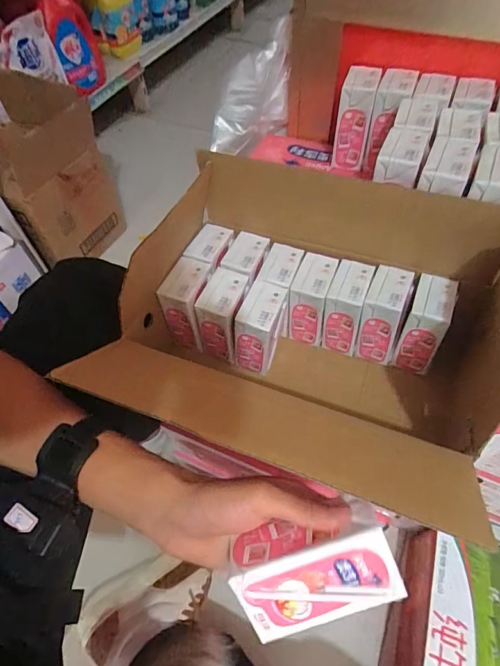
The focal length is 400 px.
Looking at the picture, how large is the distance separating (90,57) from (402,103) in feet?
4.11

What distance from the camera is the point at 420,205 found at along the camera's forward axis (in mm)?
405

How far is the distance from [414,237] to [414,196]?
53 mm

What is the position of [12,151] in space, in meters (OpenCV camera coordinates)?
(-0.681, -0.521, 1.150)

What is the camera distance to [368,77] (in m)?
0.51

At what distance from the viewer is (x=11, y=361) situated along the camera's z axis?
34.8 centimetres

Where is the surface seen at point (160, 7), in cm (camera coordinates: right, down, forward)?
(-34.9, -127.2, 156.6)

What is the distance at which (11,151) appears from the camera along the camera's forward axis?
1.15 m

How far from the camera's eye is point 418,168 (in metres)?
0.39

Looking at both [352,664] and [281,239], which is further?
[352,664]

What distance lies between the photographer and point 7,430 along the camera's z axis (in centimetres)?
31.1

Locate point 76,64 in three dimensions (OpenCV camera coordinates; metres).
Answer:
(-0.541, -0.838, 1.251)

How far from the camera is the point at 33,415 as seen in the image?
31.6 cm

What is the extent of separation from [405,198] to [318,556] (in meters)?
0.34

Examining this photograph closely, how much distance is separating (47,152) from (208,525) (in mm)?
1182

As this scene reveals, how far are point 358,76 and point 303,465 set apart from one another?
1.608 ft

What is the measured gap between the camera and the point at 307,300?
0.47 metres

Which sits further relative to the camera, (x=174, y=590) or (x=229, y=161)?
(x=174, y=590)

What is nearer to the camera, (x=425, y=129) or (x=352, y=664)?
(x=425, y=129)

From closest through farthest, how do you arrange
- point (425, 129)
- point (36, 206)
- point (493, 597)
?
point (425, 129), point (493, 597), point (36, 206)

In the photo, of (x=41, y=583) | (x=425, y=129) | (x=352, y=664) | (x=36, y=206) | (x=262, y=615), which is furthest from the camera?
(x=36, y=206)

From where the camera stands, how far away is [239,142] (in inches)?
25.11

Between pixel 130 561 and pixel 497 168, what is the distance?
0.79m
